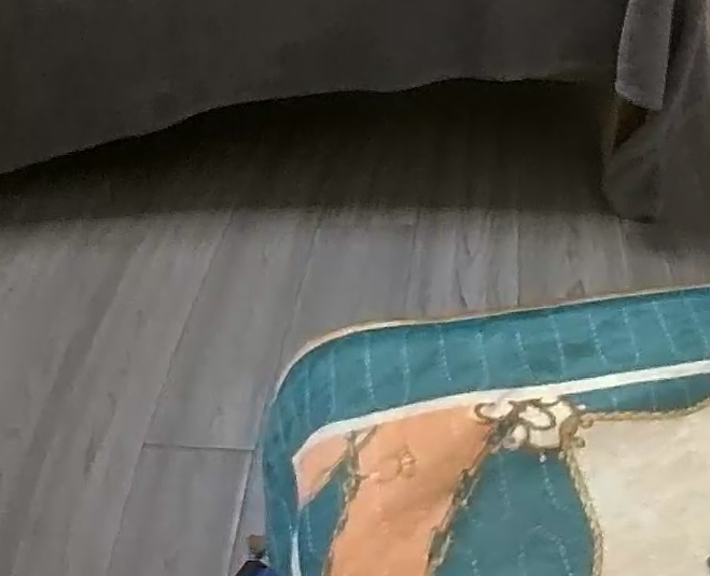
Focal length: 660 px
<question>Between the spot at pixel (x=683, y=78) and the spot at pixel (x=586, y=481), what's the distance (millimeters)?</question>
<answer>Close to 555 millimeters.</answer>
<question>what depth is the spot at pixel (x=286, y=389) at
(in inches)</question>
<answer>I'd estimate 14.1 inches.</answer>
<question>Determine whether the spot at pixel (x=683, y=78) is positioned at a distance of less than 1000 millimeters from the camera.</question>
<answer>Yes</answer>
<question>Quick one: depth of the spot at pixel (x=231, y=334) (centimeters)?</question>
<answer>Roughly 69.9 centimeters from the viewpoint.</answer>
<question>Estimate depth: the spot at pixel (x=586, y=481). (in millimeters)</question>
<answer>272 millimeters.</answer>
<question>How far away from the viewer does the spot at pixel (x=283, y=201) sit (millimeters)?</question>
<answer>846 millimeters or so.</answer>
